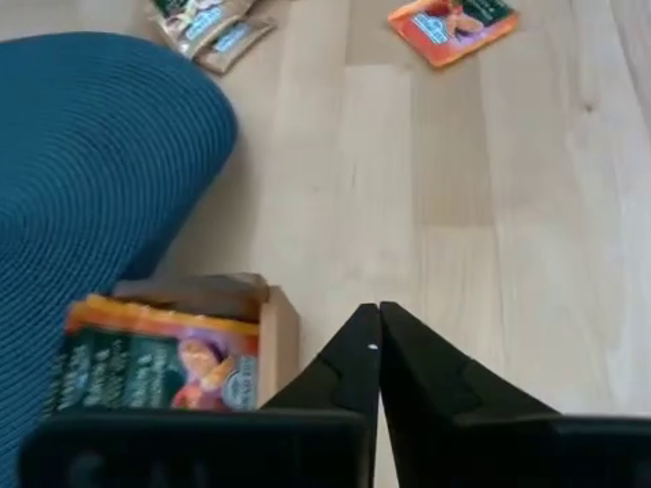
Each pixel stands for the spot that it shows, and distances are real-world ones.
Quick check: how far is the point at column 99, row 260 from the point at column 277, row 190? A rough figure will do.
I get 12 centimeters.
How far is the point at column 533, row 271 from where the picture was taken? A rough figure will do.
24 centimeters or so.
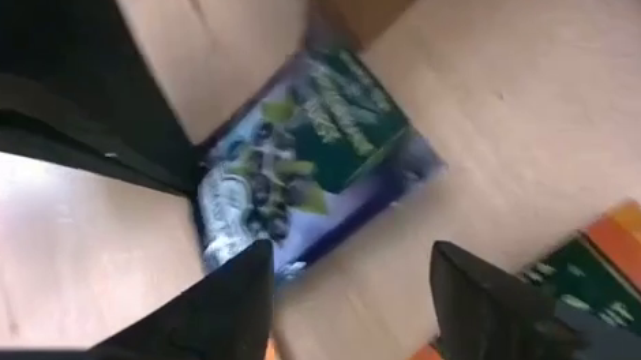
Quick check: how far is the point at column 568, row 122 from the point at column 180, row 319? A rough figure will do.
I get 10 centimeters.
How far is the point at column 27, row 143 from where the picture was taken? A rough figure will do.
12 centimeters or so.
